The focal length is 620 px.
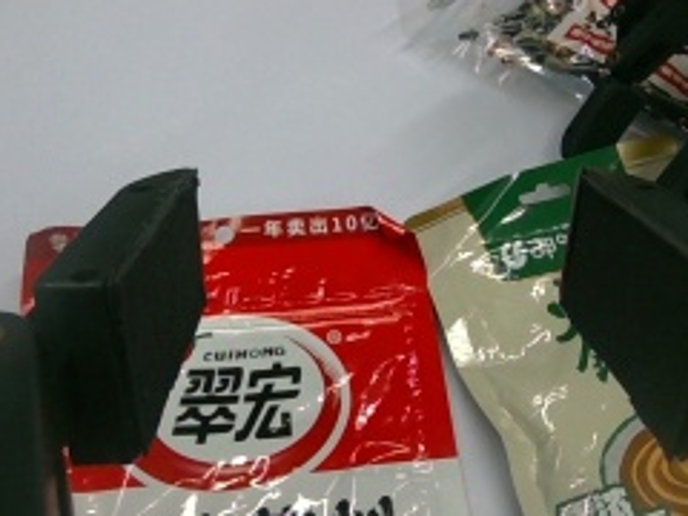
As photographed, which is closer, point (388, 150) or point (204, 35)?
point (388, 150)

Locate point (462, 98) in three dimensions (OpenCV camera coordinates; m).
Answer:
(0.061, -0.082, 0.319)

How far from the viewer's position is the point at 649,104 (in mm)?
300

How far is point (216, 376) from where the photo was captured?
9.08 inches

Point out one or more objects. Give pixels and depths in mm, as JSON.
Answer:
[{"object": "red packet", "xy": [313, 414], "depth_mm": 225}]

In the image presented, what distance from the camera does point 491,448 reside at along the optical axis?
22.4cm

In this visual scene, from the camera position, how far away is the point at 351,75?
0.33m

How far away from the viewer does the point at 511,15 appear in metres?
0.34

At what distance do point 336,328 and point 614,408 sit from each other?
0.340 feet

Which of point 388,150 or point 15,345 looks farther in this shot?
point 388,150

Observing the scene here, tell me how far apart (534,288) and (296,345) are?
0.327ft

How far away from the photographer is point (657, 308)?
83 mm

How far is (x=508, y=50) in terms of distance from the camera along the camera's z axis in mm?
324

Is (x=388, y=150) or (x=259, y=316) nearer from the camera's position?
(x=259, y=316)

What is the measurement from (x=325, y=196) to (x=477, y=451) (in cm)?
12.7

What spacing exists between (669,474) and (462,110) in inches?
7.45

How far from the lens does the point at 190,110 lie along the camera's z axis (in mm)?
313

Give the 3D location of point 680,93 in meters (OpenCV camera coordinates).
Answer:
(0.165, -0.081, 0.301)
